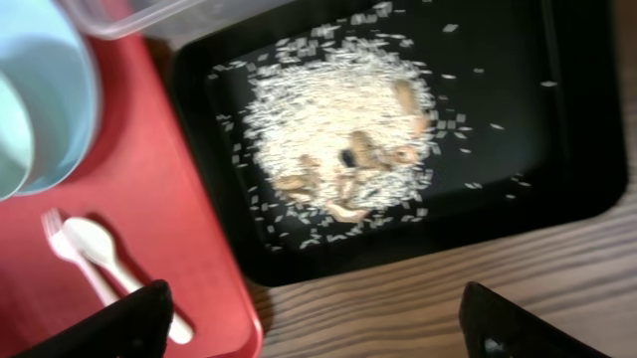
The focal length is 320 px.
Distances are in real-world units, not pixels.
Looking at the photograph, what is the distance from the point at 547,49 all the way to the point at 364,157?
0.145 metres

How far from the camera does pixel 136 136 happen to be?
0.274 metres

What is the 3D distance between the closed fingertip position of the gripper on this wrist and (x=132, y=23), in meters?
0.149

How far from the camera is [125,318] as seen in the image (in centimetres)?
7.2

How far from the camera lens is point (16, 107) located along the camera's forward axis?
0.279 m

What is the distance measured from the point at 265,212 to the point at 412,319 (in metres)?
0.161

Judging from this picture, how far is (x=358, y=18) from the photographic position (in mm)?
230

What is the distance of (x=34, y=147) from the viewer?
9.25 inches

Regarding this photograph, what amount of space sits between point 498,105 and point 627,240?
0.479 ft

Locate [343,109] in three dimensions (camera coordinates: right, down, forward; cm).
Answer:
(2.2, -5.2, 24.4)

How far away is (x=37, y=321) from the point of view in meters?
0.341

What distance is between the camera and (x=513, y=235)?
0.710ft

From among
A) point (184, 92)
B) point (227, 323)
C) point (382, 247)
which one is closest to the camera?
point (184, 92)

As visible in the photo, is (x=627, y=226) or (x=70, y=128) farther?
(x=70, y=128)

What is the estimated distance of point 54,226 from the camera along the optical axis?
0.301 metres

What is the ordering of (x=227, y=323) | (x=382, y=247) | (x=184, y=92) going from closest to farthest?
(x=184, y=92) < (x=382, y=247) < (x=227, y=323)

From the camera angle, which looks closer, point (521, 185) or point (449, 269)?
point (521, 185)

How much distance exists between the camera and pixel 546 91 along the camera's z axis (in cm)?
22.6

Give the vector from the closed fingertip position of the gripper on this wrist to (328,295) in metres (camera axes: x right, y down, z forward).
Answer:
(0.012, 0.071, 0.195)

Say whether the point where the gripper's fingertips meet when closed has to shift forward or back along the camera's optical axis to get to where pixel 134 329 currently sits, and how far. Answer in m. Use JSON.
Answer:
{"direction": "back", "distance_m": 0.019}

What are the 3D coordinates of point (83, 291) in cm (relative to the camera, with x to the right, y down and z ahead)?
(-23.5, 11.5, 32.3)

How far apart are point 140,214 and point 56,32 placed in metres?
0.162

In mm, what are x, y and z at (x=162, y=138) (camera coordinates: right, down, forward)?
(-129, -34, 271)

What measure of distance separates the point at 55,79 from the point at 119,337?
0.944 feet

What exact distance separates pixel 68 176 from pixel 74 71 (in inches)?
3.77

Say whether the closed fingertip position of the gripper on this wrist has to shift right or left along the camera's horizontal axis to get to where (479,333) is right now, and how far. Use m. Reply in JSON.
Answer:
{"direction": "right", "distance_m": 0.043}
